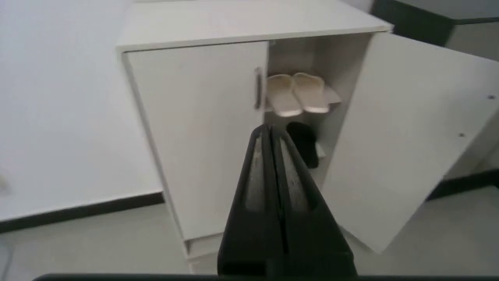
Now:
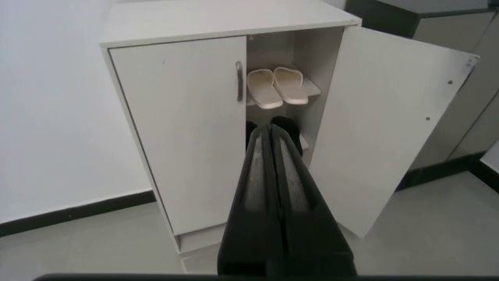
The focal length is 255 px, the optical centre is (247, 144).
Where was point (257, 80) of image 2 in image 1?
[275, 85]
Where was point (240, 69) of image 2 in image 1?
[259, 75]
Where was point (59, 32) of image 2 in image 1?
[77, 31]
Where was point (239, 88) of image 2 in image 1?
[258, 94]
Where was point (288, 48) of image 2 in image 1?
[308, 52]
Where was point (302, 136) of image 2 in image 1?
[318, 144]
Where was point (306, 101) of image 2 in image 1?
[326, 110]
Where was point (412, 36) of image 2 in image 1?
[444, 43]
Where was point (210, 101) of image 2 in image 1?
[226, 107]
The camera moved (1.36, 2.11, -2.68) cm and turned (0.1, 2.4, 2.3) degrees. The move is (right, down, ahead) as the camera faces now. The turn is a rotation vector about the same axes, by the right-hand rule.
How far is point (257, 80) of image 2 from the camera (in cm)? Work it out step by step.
Same point in image 1: (275, 85)
Lens distortion: small
Without the rotation = (275, 85) rotated by (-0.1, -2.4, -2.3) degrees = (262, 85)
Parallax in x = 262 - 257 = 5 px, too small to triangulate
Depth ~ 76.0 cm
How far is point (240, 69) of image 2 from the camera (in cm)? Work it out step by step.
Same point in image 1: (259, 75)
Lens distortion: small
Without the rotation = (259, 75) rotated by (-0.1, -2.4, -2.3) degrees = (246, 75)
Parallax in x = 246 - 240 = 6 px, too small to triangulate
Depth ~ 55.0 cm
